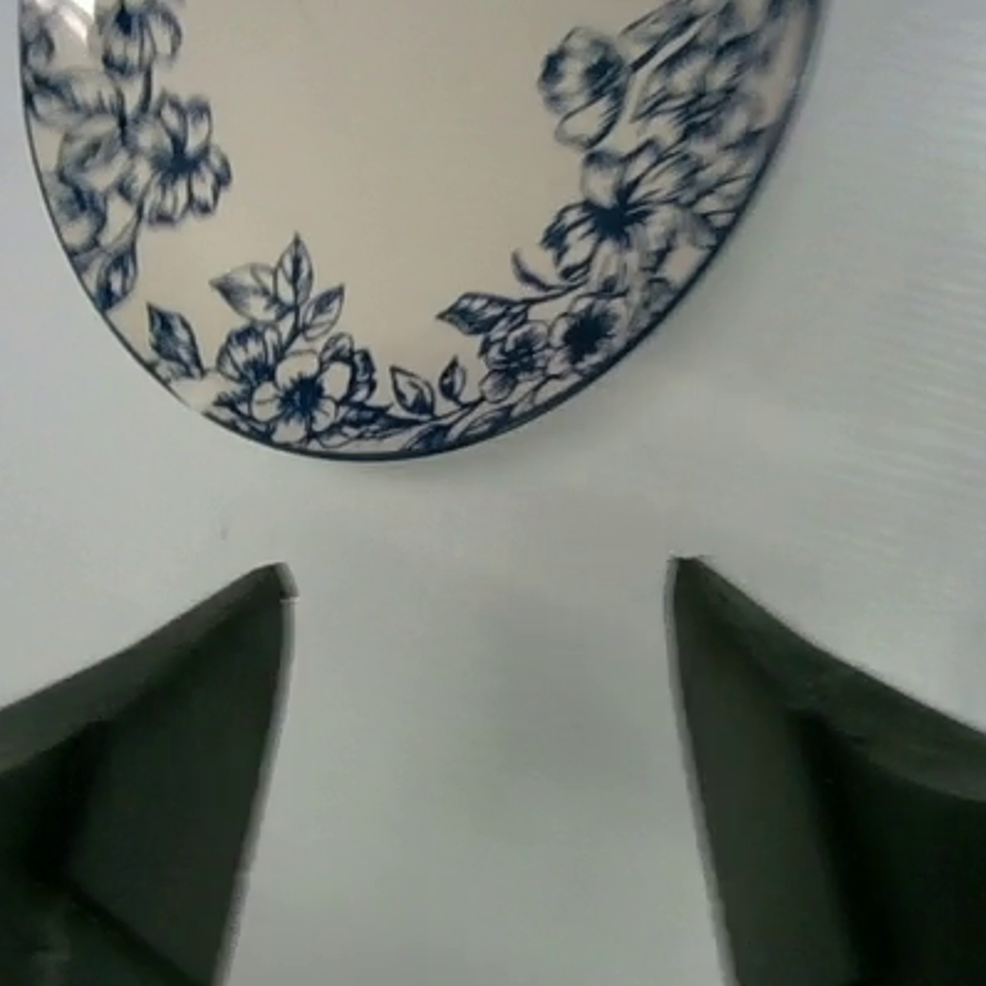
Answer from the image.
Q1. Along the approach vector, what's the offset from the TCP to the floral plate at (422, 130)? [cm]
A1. 12.7

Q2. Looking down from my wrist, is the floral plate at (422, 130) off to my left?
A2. yes

